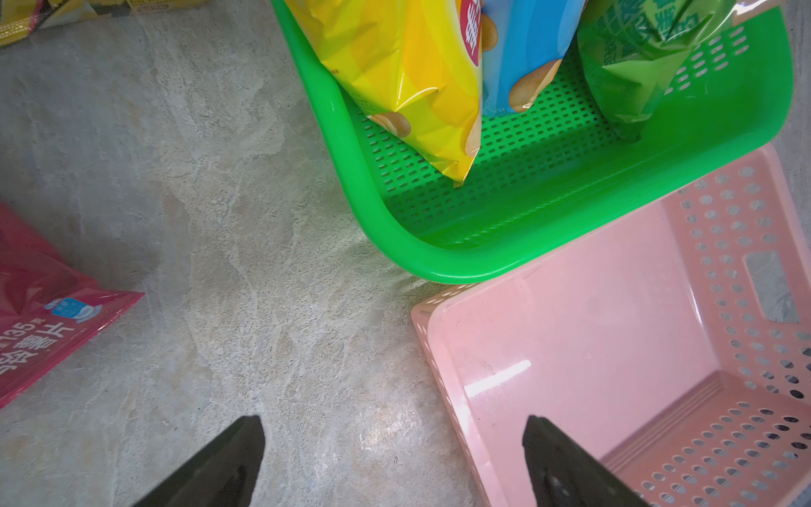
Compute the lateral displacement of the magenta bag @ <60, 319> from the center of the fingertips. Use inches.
7.0 in left
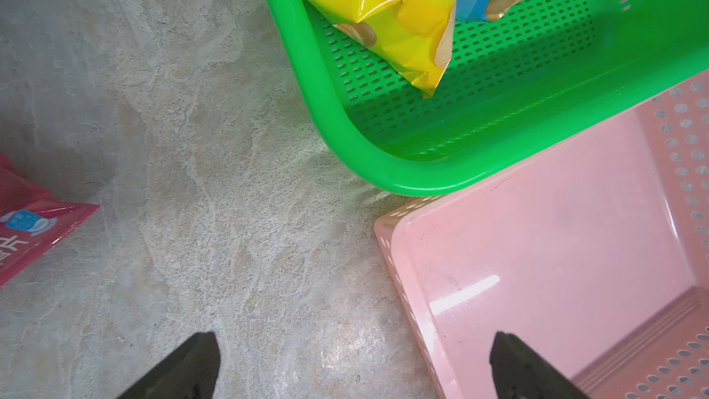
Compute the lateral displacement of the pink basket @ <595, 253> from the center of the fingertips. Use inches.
9.2 in right
